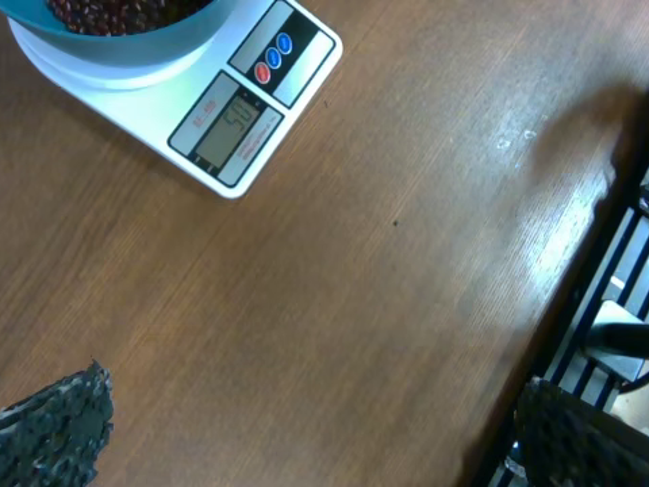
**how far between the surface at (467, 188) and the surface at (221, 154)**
19.5 cm

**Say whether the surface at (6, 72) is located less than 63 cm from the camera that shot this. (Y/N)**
Y

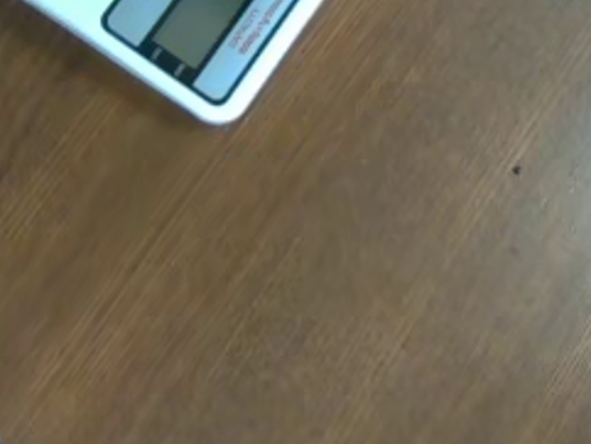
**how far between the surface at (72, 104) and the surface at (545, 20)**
20.3 cm

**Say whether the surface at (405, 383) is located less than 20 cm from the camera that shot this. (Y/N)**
N

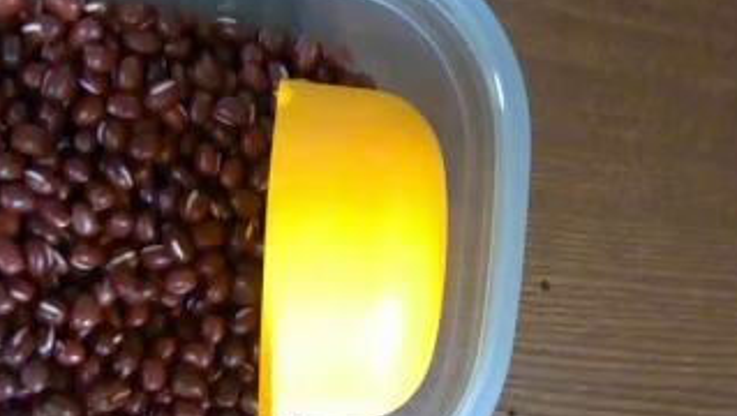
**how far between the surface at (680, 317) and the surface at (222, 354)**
17.9 cm

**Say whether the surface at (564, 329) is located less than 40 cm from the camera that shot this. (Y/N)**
Y

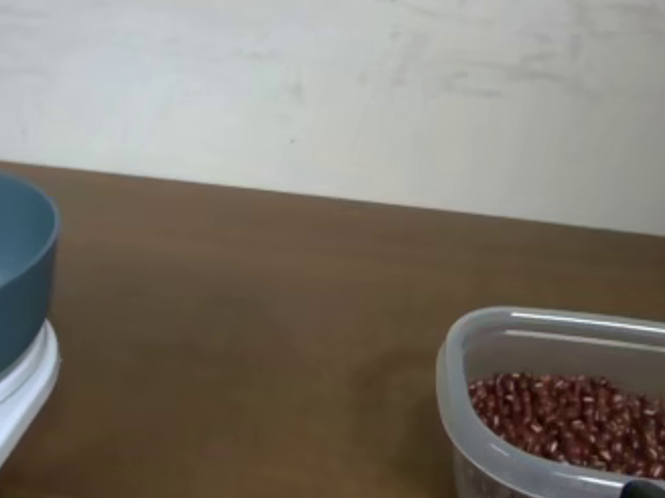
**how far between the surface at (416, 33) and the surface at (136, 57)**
24.8 cm

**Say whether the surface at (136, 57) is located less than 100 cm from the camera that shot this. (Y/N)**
Y

